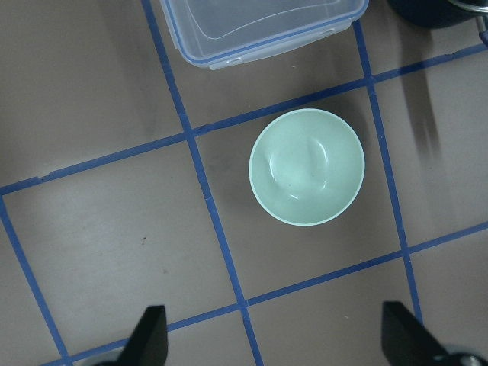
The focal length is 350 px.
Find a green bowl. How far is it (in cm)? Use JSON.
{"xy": [307, 156], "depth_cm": 45.1}
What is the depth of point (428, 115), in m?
0.47
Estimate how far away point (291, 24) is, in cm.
42.9
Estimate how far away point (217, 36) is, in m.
0.42
